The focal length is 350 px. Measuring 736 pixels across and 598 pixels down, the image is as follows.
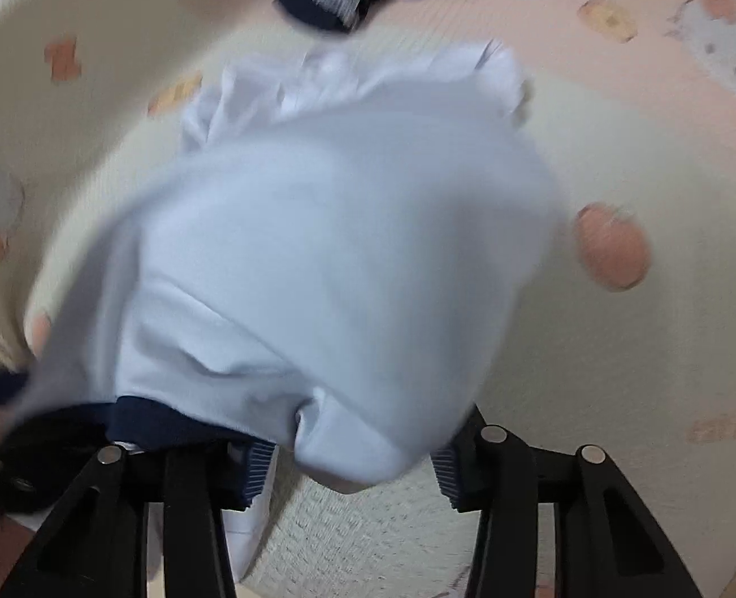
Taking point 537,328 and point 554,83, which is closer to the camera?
point 537,328

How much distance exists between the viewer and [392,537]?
0.377ft

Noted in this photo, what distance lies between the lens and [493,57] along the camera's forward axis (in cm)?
20.2

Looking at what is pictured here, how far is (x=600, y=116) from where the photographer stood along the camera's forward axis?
0.563ft

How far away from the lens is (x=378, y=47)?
0.22 meters

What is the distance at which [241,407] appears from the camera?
7.8cm

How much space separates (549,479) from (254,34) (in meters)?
0.40

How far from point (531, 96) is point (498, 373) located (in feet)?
0.58

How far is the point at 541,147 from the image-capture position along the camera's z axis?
0.546 feet

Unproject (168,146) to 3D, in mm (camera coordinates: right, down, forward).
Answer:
(-150, -115, 213)

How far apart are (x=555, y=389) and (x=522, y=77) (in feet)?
0.67

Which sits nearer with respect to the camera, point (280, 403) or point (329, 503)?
point (280, 403)

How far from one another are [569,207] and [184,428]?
0.18 m

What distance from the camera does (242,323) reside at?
80 millimetres

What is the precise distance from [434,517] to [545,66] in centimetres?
29.1

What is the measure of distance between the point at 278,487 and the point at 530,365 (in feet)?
0.38

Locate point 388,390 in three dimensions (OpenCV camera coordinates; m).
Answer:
(0.005, 0.021, 0.079)

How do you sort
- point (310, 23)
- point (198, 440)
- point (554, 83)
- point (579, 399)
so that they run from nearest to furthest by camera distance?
point (198, 440) < point (579, 399) < point (554, 83) < point (310, 23)

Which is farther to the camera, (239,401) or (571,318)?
(571,318)

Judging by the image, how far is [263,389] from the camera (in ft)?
0.27

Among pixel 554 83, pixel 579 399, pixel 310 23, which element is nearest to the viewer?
pixel 579 399

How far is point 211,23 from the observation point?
10.81 inches

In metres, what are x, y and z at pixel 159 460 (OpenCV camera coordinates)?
(-0.050, 0.040, 0.067)
